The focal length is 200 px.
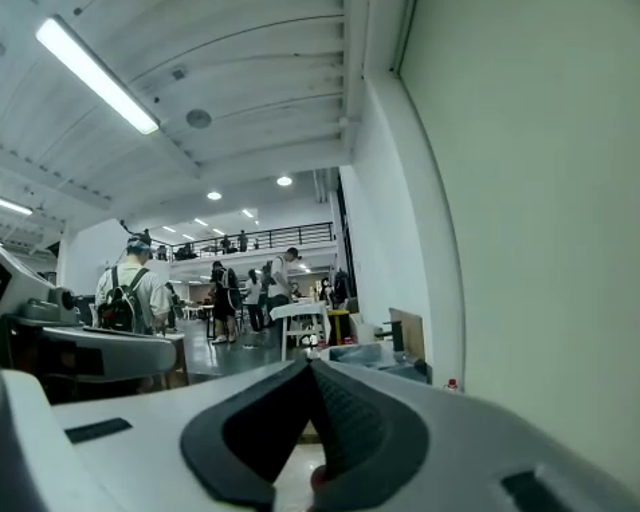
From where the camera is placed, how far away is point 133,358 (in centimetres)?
9.7

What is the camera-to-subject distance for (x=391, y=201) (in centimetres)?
125.6

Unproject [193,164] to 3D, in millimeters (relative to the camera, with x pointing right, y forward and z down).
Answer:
(-1619, 2216, -1204)

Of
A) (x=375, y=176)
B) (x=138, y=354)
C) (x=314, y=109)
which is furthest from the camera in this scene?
(x=314, y=109)

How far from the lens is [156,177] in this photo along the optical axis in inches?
89.89

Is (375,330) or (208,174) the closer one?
(375,330)

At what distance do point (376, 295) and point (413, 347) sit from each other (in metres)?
0.978

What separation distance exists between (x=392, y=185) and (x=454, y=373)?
3.557 feet

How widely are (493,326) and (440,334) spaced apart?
24.5 centimetres

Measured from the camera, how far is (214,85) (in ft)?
4.157

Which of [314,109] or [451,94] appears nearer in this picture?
[451,94]

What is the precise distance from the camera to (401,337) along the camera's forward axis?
1.079 metres

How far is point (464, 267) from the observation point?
2.713ft

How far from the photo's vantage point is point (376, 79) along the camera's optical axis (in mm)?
1124

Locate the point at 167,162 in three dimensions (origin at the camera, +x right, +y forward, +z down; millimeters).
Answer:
(-1958, 2080, -1222)

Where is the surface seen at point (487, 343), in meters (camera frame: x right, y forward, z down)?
(0.694, 0.663, 0.356)

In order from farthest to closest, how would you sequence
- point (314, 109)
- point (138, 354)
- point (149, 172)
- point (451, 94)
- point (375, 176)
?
point (149, 172) → point (314, 109) → point (375, 176) → point (451, 94) → point (138, 354)

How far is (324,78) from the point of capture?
1432 millimetres

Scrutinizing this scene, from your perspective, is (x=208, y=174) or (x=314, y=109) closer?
(x=314, y=109)

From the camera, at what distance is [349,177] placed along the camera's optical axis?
8.974ft

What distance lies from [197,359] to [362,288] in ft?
9.005

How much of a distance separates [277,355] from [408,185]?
9.185 ft

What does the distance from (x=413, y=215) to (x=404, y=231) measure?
0.165 m
